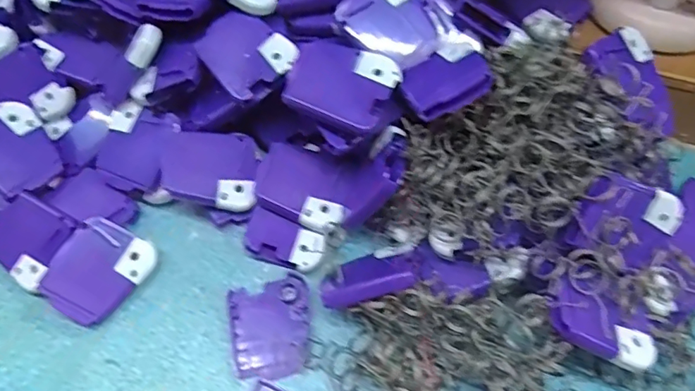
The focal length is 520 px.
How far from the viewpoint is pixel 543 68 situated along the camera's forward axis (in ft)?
0.981

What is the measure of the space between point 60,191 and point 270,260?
0.162 m

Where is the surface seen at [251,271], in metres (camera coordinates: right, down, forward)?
(-0.064, 0.051, 0.347)

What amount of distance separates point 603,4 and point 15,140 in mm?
424

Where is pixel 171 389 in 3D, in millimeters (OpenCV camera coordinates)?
(-106, 116, 312)

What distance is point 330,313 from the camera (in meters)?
0.331

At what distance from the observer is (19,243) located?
1.114ft

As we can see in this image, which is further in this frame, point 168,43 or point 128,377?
point 168,43

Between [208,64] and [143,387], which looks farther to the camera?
[208,64]

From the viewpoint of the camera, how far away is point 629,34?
0.348 meters

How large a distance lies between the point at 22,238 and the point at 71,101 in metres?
0.106

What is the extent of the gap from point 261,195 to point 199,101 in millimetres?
83

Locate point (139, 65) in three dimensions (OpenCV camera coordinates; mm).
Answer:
(-141, -88, 353)

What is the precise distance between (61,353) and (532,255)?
0.294 meters

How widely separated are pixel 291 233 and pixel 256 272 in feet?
0.117

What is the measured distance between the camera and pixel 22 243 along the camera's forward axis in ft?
1.109

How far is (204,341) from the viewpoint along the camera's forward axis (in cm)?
32.6

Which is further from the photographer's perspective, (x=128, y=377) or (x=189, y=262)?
(x=189, y=262)

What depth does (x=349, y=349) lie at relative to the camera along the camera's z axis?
1.055 feet

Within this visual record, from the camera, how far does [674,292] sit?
11.88 inches

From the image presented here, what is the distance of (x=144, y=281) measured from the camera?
0.342m
